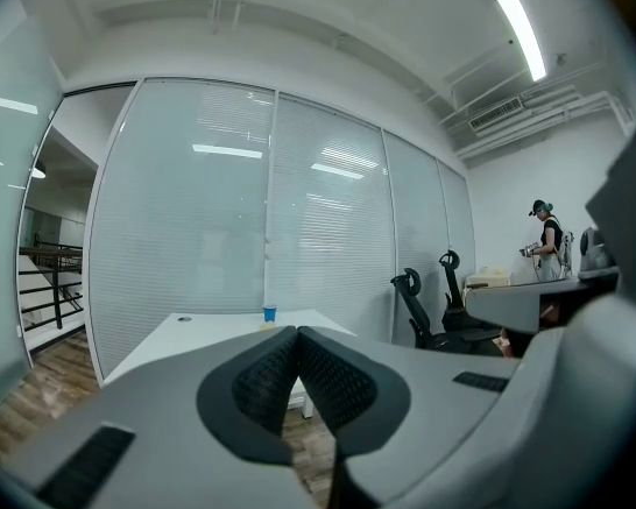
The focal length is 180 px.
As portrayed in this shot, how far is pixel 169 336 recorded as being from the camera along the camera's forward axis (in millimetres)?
476

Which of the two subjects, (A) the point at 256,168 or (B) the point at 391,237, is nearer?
(A) the point at 256,168

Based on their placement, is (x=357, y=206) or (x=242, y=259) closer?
(x=242, y=259)

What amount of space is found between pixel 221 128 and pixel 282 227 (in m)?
0.757

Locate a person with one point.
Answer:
[546,239]

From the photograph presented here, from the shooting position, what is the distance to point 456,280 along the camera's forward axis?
142.3 centimetres

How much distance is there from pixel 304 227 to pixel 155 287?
0.932 m

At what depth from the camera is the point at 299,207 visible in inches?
42.56

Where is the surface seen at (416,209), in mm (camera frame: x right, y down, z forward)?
(1002, -439, 1645)

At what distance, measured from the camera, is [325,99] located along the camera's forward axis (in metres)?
1.185

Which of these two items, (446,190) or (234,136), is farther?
(446,190)

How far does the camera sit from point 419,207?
1678mm

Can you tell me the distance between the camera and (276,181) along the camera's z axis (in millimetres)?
1009

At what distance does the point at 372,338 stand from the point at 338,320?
396 millimetres

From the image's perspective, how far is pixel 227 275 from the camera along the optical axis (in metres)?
0.880

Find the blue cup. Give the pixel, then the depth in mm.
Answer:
(270, 316), 790 mm

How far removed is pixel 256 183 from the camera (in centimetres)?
95.0

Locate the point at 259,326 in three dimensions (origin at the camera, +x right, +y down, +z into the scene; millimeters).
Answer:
(-247, 318, 711)

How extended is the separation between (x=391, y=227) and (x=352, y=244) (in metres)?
0.459
